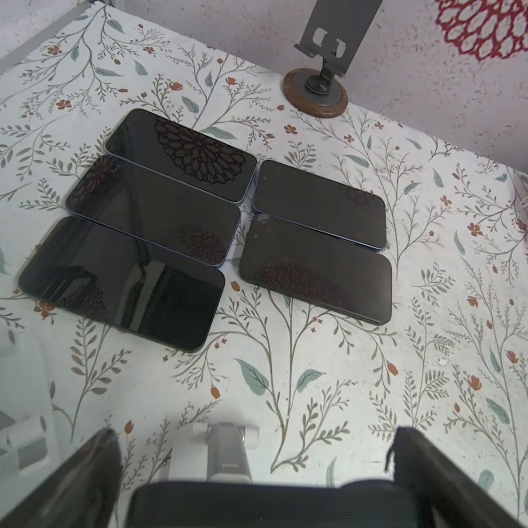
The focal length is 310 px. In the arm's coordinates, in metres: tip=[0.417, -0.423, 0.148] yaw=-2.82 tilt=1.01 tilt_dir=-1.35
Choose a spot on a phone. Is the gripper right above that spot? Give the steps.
Phone: pixel (265, 504)
Where the gripper would land: (234, 456)
Offset right in the picture: about -0.003 m
Offset up in the picture: about -0.010 m
Picture right, in the arm's axes = (cos(yaw), sin(yaw)) = (cos(-2.82), sin(-2.82)) = (-0.949, -0.316)
Picture up, in the arm's axes = (-sin(yaw), cos(yaw)) = (0.316, -0.949)
Move = offset right * picture right + offset up * picture up = -0.003 * (-0.949, -0.316) + (-0.010) * (0.316, -0.949) = (0.000, 0.010) m
New position = tip + move = (0.417, -0.423) + (0.000, 0.010) = (0.417, -0.413) m
Length of the move = sqrt(0.000^2 + 0.010^2) = 0.010 m
Lined up (within 0.02 m)? 0.010 < 0.02, so yes
